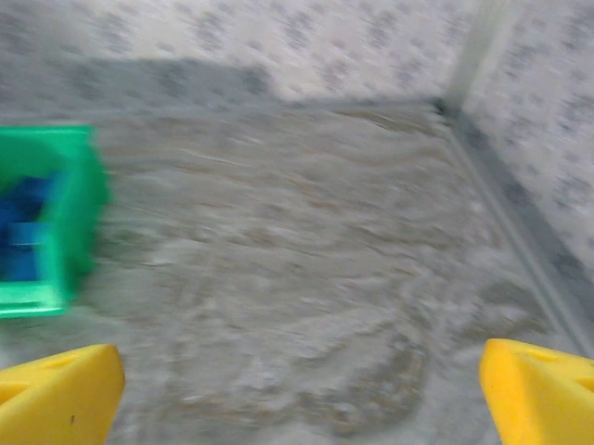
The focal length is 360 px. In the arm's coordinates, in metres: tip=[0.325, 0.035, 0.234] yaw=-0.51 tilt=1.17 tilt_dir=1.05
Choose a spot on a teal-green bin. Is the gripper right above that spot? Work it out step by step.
Teal-green bin: pixel (79, 205)
Where the gripper would land: below the image
Gap right in the image ~ -0.201 m
Gap up in the image ~ 0.203 m
Image right, in the arm's axes = (cos(yaw), sin(yaw)) = (cos(-0.51), sin(-0.51)) = (0.873, -0.488)
Image up, in the arm's axes = (-sin(yaw), cos(yaw)) = (0.488, 0.873)
Move = gap right * image right + gap up * image up = -0.201 * (0.873, -0.488) + 0.203 * (0.488, 0.873) = (-0.076, 0.275) m
New position = tip + move = (0.325, 0.035) + (-0.076, 0.275) = (0.249, 0.310) m
Distance to move = sqrt((-0.076)**2 + 0.275**2) = 0.285 m
Lined up (within 0.02 m)? 0.285 >= 0.02, so no
